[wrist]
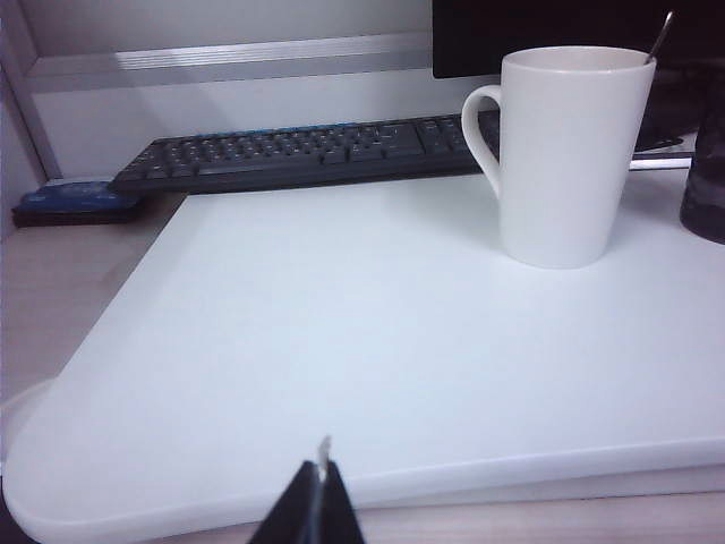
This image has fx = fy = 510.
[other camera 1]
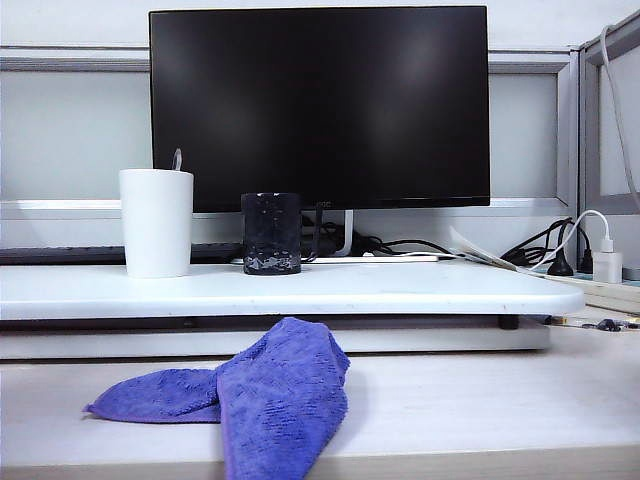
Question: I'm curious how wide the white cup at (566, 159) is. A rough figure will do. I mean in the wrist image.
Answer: 118 mm

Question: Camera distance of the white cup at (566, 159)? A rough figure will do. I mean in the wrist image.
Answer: 295 mm

